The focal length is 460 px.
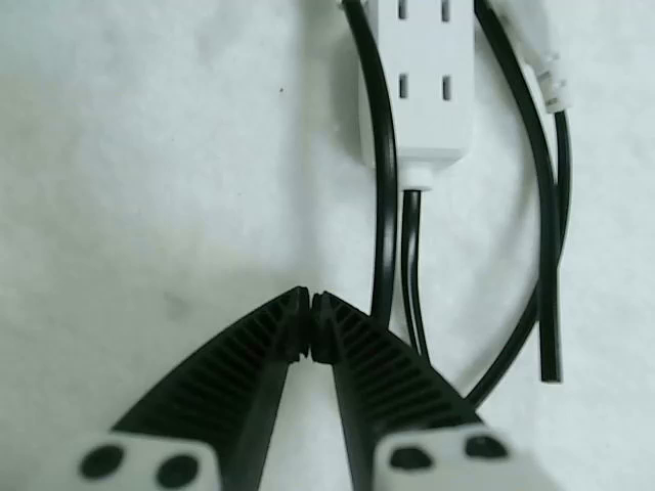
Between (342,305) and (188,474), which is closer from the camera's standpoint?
(188,474)

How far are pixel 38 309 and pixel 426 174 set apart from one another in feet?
0.377

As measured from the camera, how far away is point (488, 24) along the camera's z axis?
140mm

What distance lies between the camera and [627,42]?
0.148 metres

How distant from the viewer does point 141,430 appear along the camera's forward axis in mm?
82

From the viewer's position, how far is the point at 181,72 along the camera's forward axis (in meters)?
0.138

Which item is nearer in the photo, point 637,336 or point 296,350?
point 296,350

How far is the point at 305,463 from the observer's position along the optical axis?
0.434 ft

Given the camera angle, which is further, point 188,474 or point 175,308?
point 175,308

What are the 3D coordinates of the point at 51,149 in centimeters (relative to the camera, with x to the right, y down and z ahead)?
(-7.9, -2.6, 13.6)

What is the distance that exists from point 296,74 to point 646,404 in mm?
144

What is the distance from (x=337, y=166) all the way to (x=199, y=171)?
1.61 inches

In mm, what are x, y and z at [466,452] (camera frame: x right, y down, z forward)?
(22, 33, 72)

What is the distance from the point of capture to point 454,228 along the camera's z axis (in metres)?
0.139

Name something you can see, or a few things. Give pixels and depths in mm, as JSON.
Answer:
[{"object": "white plug", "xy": [537, 52], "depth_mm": 127}, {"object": "white outlet block", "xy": [422, 83], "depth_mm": 121}]

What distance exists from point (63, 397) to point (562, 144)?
0.527ft

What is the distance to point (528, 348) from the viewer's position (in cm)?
13.9

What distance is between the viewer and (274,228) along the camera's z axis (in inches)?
5.39
